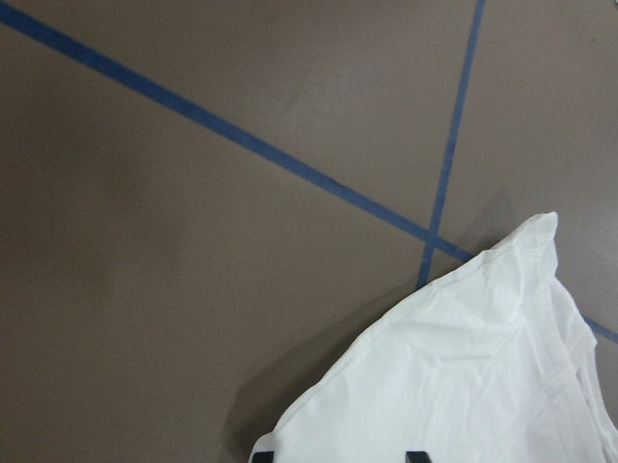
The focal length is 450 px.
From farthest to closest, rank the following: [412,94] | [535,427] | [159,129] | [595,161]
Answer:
[595,161]
[535,427]
[412,94]
[159,129]

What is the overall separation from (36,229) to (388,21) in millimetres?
280

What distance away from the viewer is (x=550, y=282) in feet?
1.347

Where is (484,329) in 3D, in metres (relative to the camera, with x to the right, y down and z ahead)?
(0.136, 0.074, 0.349)

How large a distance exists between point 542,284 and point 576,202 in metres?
0.121

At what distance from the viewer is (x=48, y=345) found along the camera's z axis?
21.0 centimetres

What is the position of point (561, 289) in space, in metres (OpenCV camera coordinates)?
(0.234, 0.052, 0.416)

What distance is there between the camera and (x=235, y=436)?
0.254 metres

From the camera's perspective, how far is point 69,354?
0.214 m

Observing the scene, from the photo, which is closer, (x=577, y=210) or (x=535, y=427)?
(x=535, y=427)

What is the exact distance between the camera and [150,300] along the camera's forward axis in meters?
0.234

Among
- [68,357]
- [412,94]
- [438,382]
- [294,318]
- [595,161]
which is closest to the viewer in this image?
[68,357]

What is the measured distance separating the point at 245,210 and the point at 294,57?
110mm

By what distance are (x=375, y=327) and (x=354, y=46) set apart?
0.651 feet

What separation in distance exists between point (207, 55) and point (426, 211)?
0.193 m

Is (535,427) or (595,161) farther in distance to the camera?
(595,161)

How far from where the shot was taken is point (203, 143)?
0.837 ft

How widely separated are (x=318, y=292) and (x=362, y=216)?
0.209 feet

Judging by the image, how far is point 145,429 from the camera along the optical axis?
229 mm

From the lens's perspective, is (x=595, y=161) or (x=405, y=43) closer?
(x=405, y=43)

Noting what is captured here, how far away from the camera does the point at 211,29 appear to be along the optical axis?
0.869 feet

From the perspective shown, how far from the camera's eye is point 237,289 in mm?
259

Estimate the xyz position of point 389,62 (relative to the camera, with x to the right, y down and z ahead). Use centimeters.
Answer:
(6.1, -13.0, 34.0)
